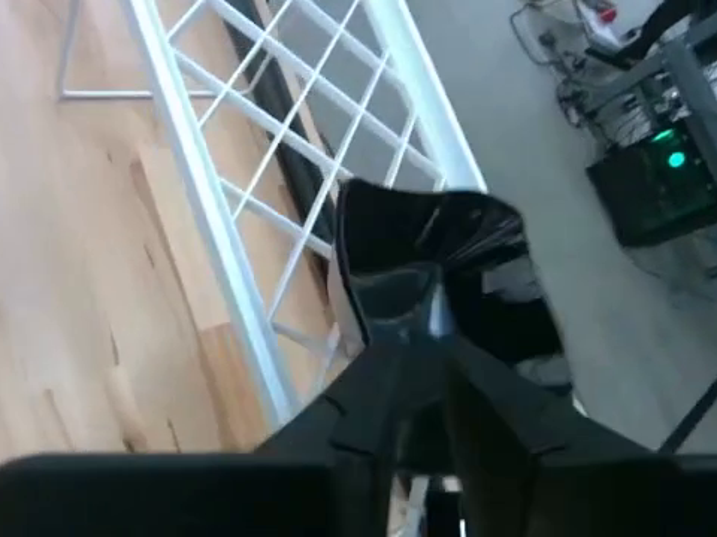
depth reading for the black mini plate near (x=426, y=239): 15 cm.
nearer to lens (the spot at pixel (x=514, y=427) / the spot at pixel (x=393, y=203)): The spot at pixel (x=514, y=427).
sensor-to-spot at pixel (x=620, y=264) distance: 233 cm.
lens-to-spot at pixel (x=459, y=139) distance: 23 cm.
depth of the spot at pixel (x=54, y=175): 28 cm.
